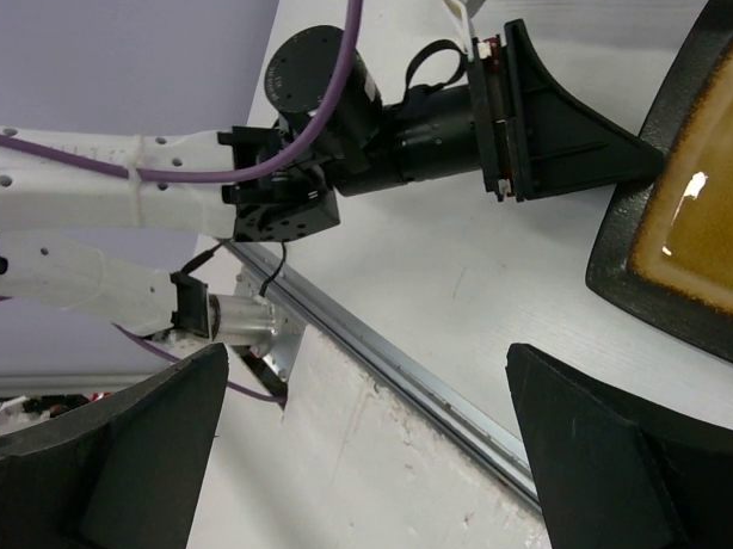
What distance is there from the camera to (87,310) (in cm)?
43.0

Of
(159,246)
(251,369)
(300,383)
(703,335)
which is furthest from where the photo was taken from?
(159,246)

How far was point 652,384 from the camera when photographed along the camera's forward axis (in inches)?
11.41

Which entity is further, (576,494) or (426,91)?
(426,91)

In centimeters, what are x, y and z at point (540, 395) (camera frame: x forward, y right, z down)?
(11.9, 4.5, 3.1)

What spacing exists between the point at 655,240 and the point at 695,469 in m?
0.269

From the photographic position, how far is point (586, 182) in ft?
0.929

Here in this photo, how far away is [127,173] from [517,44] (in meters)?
0.246

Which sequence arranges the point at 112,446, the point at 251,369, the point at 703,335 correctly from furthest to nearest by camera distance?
1. the point at 251,369
2. the point at 703,335
3. the point at 112,446

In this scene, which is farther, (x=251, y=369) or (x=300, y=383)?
(x=251, y=369)

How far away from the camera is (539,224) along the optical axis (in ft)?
1.186

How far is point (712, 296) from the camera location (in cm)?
26.4

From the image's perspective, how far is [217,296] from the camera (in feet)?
1.935

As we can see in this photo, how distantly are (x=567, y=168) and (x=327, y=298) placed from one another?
0.334 m

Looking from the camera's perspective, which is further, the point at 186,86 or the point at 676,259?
the point at 186,86

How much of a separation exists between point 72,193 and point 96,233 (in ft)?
1.798

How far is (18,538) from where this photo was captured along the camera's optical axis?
0.062m

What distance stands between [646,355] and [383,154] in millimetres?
211

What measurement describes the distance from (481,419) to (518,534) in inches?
3.36

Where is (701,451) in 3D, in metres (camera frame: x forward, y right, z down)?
(0.061, 0.045, 0.024)

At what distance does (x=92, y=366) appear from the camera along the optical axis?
82.9cm

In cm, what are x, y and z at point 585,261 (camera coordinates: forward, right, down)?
(33.1, 15.6, -0.9)

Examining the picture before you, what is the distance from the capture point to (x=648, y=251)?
0.290 metres
